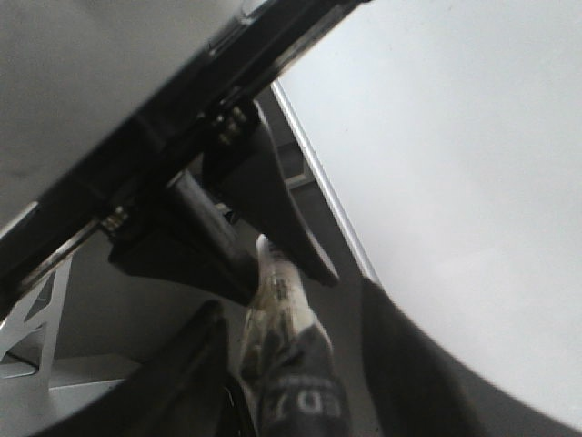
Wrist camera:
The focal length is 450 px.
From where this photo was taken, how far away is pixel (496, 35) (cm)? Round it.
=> 36
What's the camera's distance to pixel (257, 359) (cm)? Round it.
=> 11
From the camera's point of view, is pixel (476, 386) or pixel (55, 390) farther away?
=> pixel (55, 390)
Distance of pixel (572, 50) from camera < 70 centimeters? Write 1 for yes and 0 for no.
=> 1
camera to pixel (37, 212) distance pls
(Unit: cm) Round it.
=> 12
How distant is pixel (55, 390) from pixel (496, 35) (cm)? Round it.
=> 64
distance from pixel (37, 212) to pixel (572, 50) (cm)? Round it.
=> 34
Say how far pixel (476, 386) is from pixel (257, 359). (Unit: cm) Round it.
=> 6
